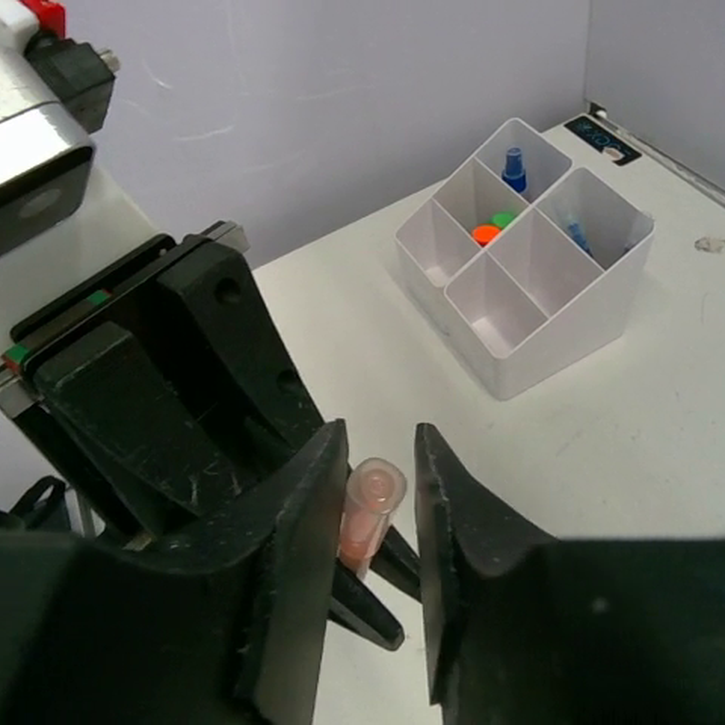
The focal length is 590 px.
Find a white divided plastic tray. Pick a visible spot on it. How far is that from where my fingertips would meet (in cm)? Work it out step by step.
Where the fingertips would meet: pixel (380, 437), depth ~ 14.9 cm
White divided plastic tray: pixel (523, 305), depth ~ 49.7 cm
Ahead = object depth - fingertip depth = 49.7 - 14.9 = 34.8 cm
Right of the fingertips ~ 10.5 cm
Down from the fingertips ~ -7.2 cm
Total distance = sqrt(ahead**2 + right**2 + down**2) = sqrt(34.8**2 + 10.5**2 + (-7.2)**2) = 37.1 cm
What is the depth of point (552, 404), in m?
0.525
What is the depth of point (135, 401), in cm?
14.3
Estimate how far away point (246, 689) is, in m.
0.069
